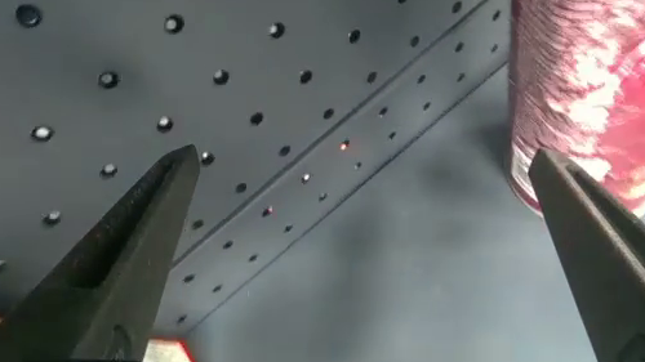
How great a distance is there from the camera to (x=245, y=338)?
0.210 m

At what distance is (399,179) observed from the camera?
0.223 metres

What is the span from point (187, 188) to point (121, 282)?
0.041 m

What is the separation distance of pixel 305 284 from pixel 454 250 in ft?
0.244

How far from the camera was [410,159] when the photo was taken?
227 millimetres

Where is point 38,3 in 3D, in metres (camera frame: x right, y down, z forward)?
(-0.066, -0.041, 0.101)

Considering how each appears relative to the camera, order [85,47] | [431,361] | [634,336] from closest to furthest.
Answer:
[634,336] < [85,47] < [431,361]

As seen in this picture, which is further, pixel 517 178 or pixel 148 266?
pixel 517 178

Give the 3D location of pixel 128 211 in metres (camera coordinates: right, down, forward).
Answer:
(-0.044, 0.007, 0.097)

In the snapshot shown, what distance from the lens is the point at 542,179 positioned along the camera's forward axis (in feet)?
0.380

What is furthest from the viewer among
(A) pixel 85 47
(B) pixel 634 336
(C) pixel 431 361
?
(C) pixel 431 361

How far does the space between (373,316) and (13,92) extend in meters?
0.159

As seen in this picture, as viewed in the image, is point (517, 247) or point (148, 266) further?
point (517, 247)

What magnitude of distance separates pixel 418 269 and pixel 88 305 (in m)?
0.153

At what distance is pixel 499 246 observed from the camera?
0.638ft

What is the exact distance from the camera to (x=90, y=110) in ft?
0.409

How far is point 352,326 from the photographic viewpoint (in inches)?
7.76

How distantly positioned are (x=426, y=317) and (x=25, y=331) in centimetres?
15.7

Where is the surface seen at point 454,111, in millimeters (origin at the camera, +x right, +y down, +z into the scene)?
(72, -38, 232)

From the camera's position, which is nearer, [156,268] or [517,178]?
[156,268]

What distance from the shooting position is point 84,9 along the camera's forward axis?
10.7cm

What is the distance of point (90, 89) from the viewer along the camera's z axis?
0.397ft

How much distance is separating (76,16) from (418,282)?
164mm
